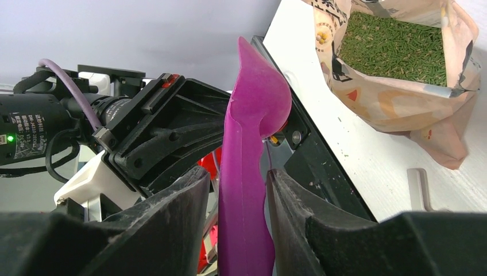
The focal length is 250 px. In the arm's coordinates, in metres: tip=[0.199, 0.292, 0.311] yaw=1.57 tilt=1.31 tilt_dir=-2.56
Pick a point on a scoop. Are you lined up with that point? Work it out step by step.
Scoop: pixel (259, 104)
Spot straight below the gripper: (474, 161)
Offset right in the image ≈ -0.001 m
Offset up in the image ≈ 0.039 m
Image right, in the arm's axes = (cos(yaw), sin(yaw)) = (cos(1.57), sin(1.57)) = (0.001, 1.000)
Image up, in the arm's axes = (-sin(yaw), cos(yaw)) = (-1.000, 0.001)
Move = offset right × image right + offset up × image up = -0.001 × (0.001, 1.000) + 0.039 × (-1.000, 0.001) = (-0.039, -0.001) m
Target = tip + move = (0.199, 0.292) + (-0.039, -0.001) = (0.160, 0.291) m
Length of the move = √((-0.039)² + (-0.001)²) = 0.039 m
Lined up (within 0.02 m)? 0.039 ≥ 0.02, so no
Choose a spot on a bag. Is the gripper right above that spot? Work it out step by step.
Bag: pixel (414, 109)
Spot straight below the gripper: (474, 161)
Offset right in the image ≈ 0.000 m
Offset up in the image ≈ 0.051 m
Image right, in the arm's axes = (cos(yaw), sin(yaw)) = (cos(1.57), sin(1.57)) = (0.001, 1.000)
Image up, in the arm's axes = (-sin(yaw), cos(yaw)) = (-1.000, 0.001)
Move = offset right × image right + offset up × image up = 0.000 × (0.001, 1.000) + 0.051 × (-1.000, 0.001) = (-0.051, 0.000) m
Target = tip + move = (0.199, 0.292) + (-0.051, 0.000) = (0.148, 0.292) m
Length of the move = √((-0.051)² + 0.000²) = 0.051 m
Lined up (within 0.02 m)? 0.051 ≥ 0.02, so no
